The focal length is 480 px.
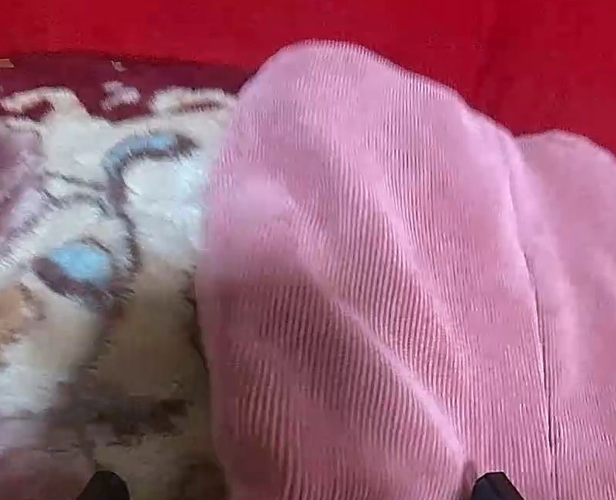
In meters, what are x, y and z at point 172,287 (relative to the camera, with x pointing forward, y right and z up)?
(0.171, -0.050, -0.013)

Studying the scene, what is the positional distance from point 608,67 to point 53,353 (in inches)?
17.19

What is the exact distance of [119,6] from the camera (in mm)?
324

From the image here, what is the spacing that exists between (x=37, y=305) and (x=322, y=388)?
0.373 ft

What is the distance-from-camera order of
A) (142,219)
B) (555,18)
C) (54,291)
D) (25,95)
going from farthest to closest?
1. (555,18)
2. (25,95)
3. (142,219)
4. (54,291)

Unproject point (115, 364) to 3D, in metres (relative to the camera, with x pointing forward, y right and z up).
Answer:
(0.146, -0.064, -0.036)

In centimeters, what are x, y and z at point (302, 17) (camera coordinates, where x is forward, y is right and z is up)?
(33.0, -0.3, 17.8)

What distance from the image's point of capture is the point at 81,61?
310mm

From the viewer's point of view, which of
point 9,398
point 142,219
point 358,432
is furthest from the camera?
point 142,219

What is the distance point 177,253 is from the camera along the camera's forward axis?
0.593ft

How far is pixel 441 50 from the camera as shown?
1.097 ft

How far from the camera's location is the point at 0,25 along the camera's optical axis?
1.048 ft

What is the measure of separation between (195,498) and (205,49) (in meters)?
0.31

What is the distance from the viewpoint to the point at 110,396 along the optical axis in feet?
0.46

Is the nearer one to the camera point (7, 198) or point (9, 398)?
point (9, 398)

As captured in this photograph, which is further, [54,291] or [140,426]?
[54,291]

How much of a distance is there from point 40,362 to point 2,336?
0.076 feet

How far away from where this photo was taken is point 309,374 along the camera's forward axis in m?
0.12

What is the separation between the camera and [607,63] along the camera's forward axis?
327 millimetres

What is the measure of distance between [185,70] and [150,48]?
0.202 ft

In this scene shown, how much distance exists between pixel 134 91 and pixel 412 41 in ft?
0.66

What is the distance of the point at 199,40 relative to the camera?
332 mm

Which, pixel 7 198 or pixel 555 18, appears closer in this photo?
pixel 7 198
